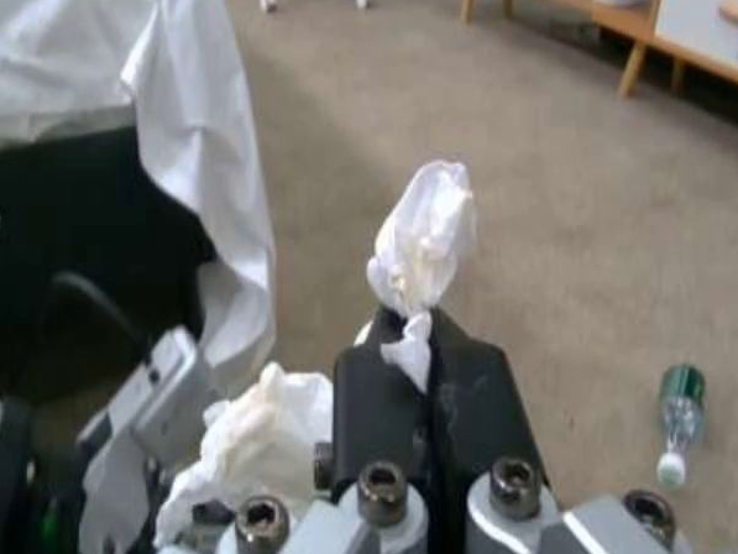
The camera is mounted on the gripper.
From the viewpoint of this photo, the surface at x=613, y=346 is 0.99 meters away.
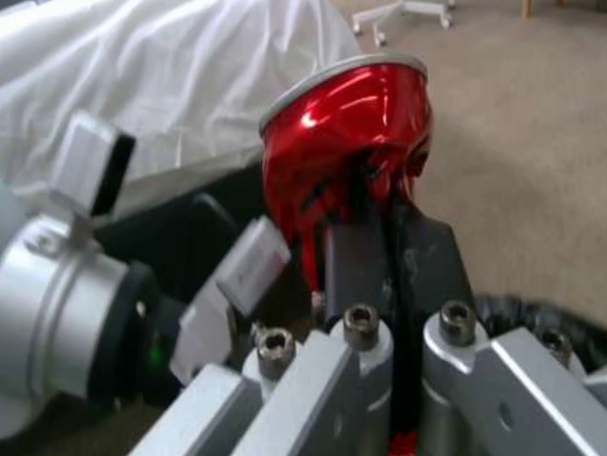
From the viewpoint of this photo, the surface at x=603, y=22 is 1.72 meters away.
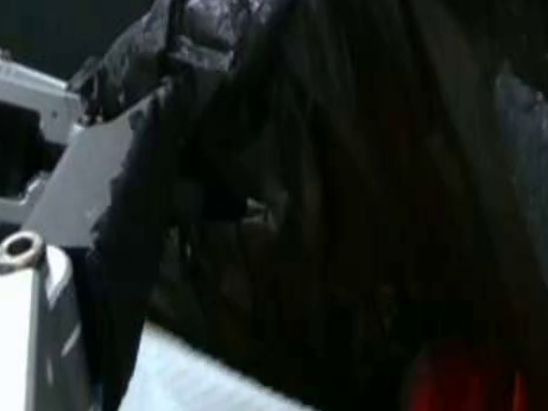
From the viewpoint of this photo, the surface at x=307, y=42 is 0.20 meters away.
